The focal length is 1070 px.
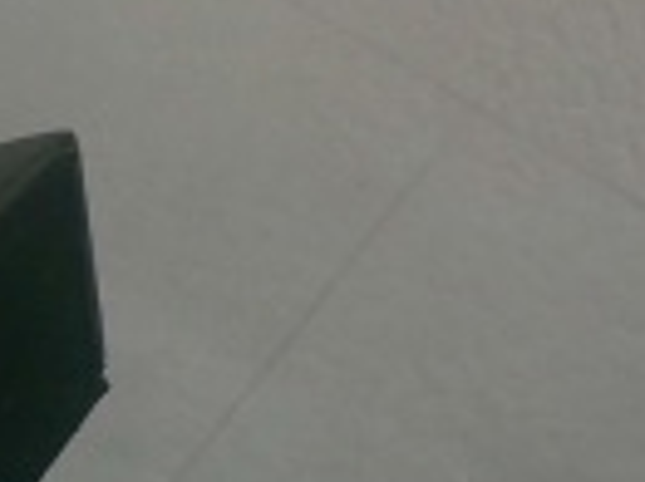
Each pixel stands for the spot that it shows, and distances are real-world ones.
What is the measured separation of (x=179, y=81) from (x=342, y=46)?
3.2 centimetres

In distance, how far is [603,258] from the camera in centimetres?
18.4

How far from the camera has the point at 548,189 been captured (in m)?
0.191

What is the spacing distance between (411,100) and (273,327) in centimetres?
5.0

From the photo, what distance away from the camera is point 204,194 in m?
0.206

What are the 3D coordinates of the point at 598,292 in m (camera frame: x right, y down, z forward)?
(0.048, 0.009, 0.182)

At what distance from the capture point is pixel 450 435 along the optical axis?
0.584 feet

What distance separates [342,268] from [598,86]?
59mm

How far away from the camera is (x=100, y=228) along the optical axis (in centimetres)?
20.7

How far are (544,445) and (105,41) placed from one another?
0.119 m

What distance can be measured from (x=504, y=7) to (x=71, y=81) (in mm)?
87

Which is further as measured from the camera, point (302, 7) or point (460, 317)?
point (302, 7)

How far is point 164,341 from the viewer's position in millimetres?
195

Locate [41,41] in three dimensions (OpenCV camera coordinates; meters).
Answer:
(-0.056, -0.041, 0.227)

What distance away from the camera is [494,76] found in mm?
203

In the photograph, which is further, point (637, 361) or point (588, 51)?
point (588, 51)

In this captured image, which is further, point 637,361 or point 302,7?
point 302,7

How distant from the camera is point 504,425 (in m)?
0.177

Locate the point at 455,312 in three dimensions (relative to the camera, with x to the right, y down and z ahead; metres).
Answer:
(0.023, 0.012, 0.186)

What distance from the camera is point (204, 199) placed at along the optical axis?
0.205 metres

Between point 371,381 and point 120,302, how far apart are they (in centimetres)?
4.8
